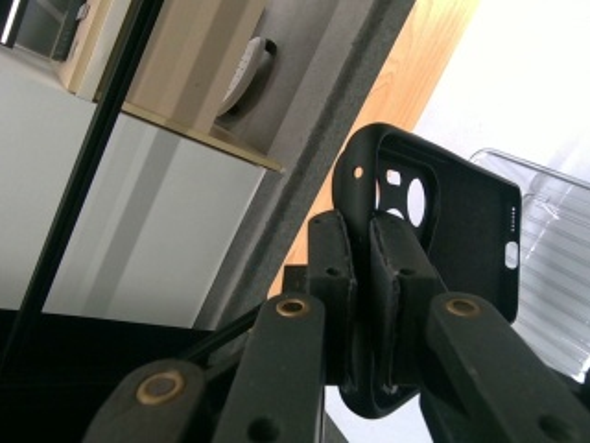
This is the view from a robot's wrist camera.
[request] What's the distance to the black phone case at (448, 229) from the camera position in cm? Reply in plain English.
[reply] Relative to the camera, the black phone case at (448, 229) sits at a depth of 17.9 centimeters.
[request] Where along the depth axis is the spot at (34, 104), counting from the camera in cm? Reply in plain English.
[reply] Looking through the camera, the spot at (34, 104) is about 103.8 centimeters away.
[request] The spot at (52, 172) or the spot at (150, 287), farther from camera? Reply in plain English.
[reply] In this photo, of the spot at (52, 172) and the spot at (150, 287), the more distant one is the spot at (150, 287).
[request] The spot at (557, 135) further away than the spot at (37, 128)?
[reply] No
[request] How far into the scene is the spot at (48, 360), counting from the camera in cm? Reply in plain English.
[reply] From where the picture was taken, the spot at (48, 360) is about 106.0 centimeters away.
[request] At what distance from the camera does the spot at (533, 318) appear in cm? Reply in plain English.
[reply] The distance from the camera to the spot at (533, 318) is 24.3 centimeters.
